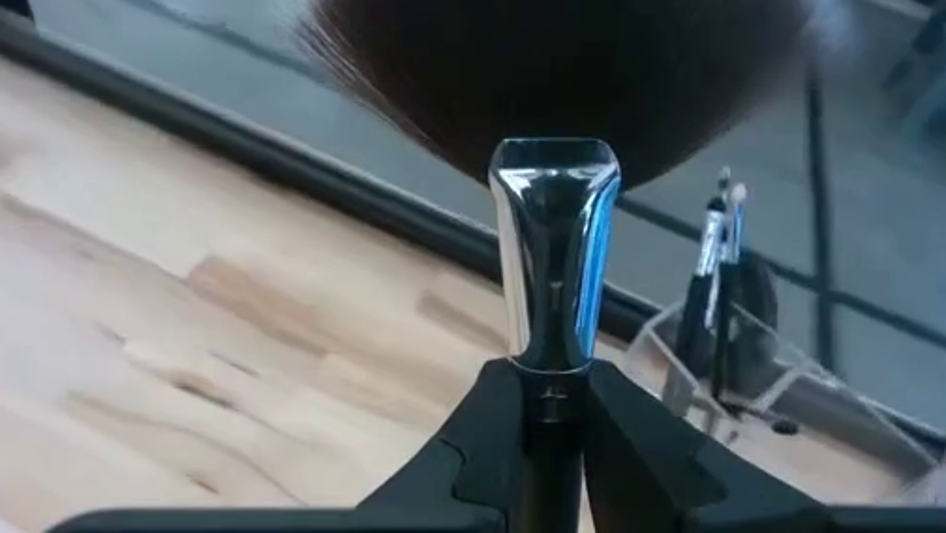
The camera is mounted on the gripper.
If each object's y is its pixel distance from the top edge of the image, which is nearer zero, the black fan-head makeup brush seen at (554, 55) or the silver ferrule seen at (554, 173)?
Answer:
the black fan-head makeup brush
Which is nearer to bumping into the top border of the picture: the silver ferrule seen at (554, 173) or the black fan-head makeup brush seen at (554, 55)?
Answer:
the black fan-head makeup brush
